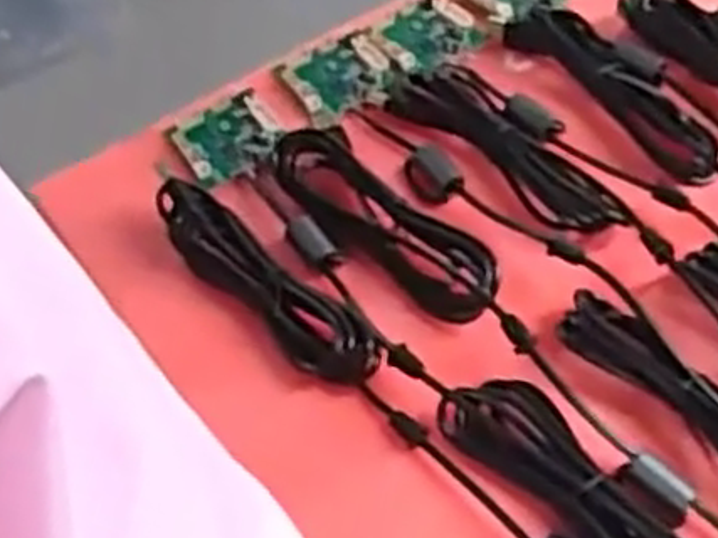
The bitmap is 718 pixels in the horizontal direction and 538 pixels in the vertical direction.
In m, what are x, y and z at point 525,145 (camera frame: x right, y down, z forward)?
(0.089, -0.066, 0.644)

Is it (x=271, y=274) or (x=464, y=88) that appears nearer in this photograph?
(x=271, y=274)

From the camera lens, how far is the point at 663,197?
625 millimetres

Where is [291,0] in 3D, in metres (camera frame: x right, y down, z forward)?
(-0.098, -0.390, 1.745)

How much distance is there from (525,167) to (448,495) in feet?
0.638

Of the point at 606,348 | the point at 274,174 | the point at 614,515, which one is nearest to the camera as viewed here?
the point at 614,515

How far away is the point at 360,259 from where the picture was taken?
0.616 metres

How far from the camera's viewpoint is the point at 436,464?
0.540 metres

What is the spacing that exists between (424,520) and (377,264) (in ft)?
0.475

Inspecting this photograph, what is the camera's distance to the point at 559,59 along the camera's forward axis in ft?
2.271

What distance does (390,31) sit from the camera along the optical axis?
738 mm

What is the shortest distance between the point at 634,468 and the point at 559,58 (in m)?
0.265

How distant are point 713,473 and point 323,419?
176 mm

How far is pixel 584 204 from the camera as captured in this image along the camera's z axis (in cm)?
61.7

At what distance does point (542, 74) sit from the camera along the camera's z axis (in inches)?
27.48

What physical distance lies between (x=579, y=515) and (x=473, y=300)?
0.120 metres

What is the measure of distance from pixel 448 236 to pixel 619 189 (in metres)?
0.097

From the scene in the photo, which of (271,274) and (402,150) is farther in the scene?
(402,150)

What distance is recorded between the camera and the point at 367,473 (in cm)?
54.0

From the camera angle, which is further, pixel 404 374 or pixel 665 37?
pixel 665 37

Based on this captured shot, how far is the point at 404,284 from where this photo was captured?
60.4 centimetres

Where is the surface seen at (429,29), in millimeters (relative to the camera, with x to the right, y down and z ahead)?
(43, -146, 733)

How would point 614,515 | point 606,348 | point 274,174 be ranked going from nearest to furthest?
1. point 614,515
2. point 606,348
3. point 274,174
